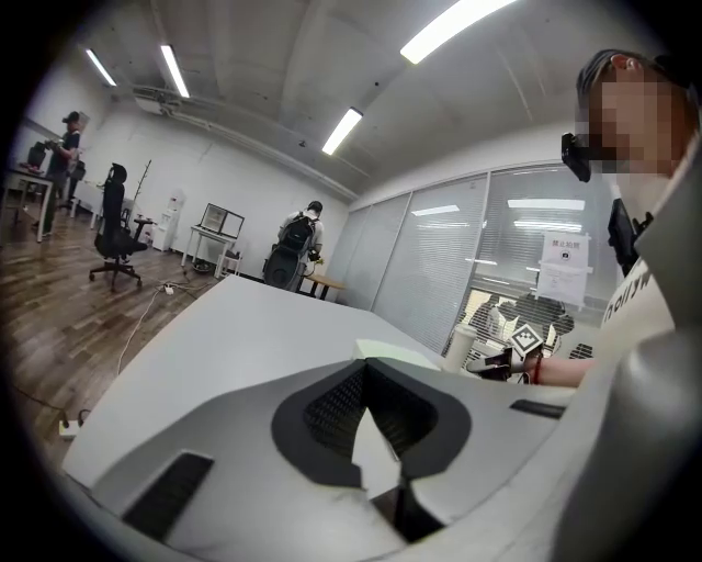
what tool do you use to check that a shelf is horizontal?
A spirit level

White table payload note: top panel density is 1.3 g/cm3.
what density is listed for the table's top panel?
1.3 g/cm3

How far away does pixel column 340, row 132 sit from the point where this was shot?
2.00 meters

Quick one: pixel column 454, row 302 nearer the lens than the point near column 394, row 352?
no

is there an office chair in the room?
Yes, there's a black office chair on the left.

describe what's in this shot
A fisheye view from a gripper over a white table in an office-like room, with a person wearing head-mounted gear on the right, other people in the background and blinds along the glass wall.

